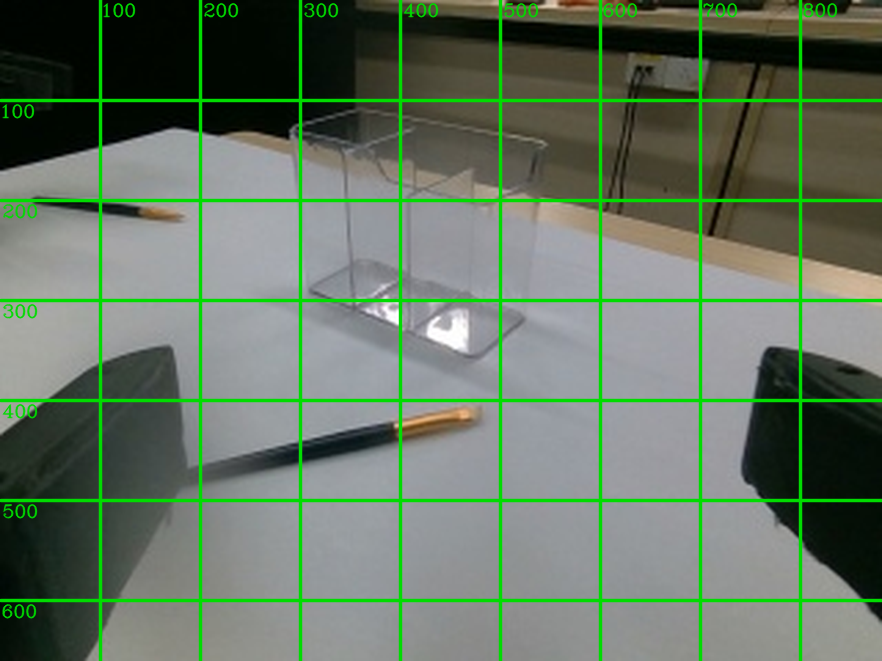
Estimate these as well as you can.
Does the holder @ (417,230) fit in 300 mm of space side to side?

Yes.

